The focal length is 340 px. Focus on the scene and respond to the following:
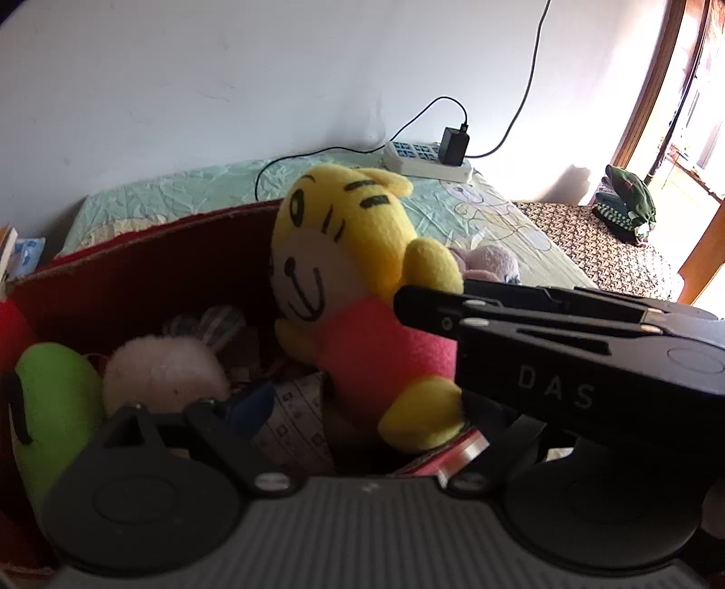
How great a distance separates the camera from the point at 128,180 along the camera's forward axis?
0.448 m

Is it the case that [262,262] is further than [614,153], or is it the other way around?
[614,153]

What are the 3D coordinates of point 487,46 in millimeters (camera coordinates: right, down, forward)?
(248, -557, 551)

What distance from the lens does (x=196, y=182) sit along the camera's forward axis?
18.69 inches

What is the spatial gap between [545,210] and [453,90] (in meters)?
0.513

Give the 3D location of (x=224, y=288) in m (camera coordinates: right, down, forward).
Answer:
(-0.115, -0.009, 0.244)

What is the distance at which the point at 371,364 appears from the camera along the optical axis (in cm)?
16.2

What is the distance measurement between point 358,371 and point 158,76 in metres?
0.540

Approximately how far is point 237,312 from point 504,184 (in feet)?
2.987

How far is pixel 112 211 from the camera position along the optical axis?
391mm

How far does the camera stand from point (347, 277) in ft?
0.537

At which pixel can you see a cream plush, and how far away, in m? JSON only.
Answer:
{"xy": [163, 372], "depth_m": 0.136}

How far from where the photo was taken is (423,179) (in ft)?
1.948

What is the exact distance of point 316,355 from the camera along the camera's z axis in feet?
0.633

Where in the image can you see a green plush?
[55, 399]

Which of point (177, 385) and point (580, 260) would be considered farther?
point (580, 260)

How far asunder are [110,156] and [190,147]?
15.0 centimetres

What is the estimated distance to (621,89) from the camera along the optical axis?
78.7cm

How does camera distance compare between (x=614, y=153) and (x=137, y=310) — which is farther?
(x=614, y=153)
